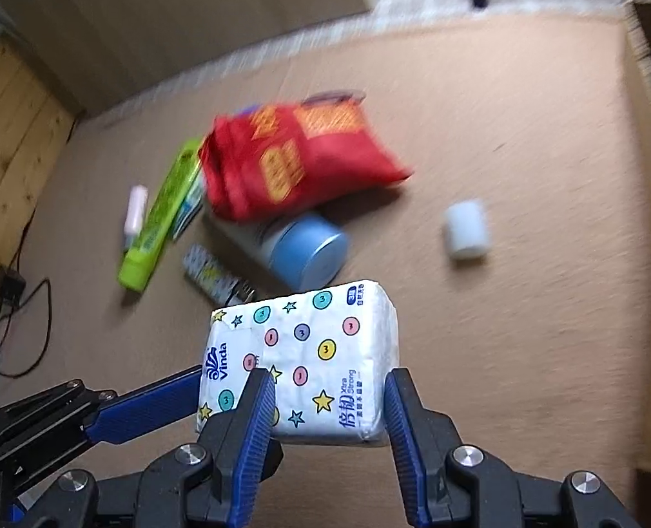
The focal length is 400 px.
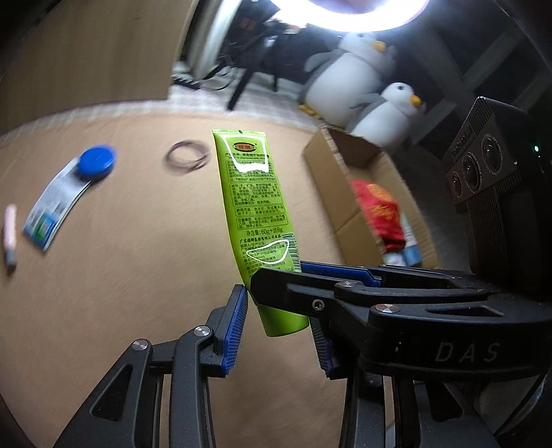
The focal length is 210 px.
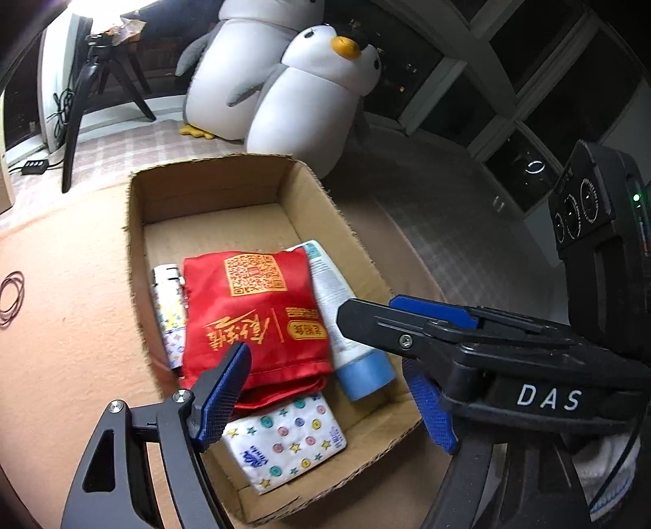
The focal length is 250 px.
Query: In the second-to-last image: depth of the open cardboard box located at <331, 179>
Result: about 10.6 inches
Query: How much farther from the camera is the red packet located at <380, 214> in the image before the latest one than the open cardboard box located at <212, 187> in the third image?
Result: 1.8 inches
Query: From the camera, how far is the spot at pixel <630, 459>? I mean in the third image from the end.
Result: about 5.0 inches
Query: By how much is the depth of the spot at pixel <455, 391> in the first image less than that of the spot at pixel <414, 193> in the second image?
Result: 12.7 inches
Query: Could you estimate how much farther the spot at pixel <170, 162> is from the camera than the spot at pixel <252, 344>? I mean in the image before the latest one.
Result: about 1.9 inches
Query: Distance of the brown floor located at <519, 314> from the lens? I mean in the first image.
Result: about 7.2 inches
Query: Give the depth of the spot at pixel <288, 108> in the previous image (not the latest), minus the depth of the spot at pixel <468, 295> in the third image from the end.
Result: 8.2 inches
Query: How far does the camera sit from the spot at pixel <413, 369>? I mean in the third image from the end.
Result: about 7.8 inches
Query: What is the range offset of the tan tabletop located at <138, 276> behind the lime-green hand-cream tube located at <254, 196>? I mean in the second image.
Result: about 0.9 inches
